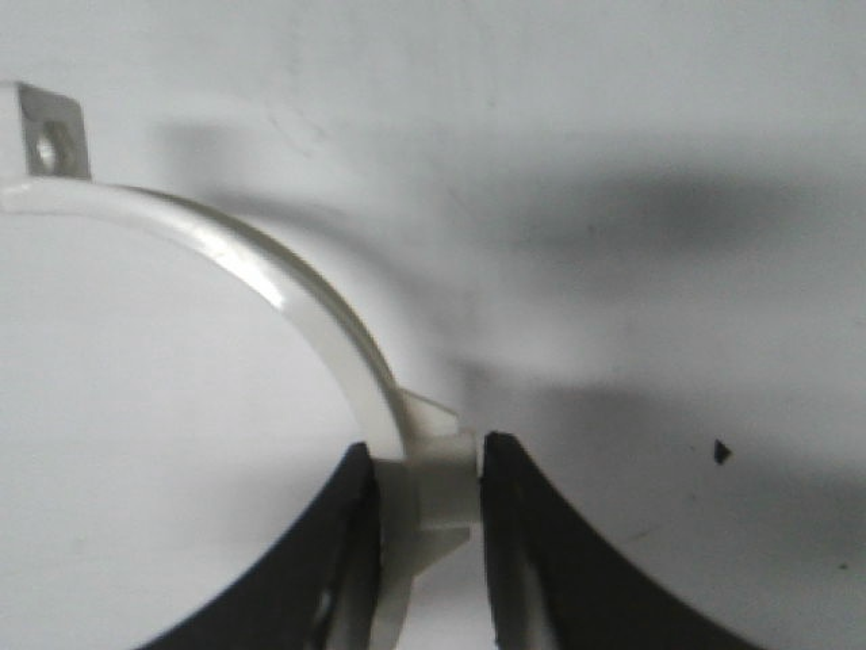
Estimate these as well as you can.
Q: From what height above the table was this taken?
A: Approx. 16.1 cm.
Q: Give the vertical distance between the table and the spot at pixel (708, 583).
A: Approx. 0.0 cm.
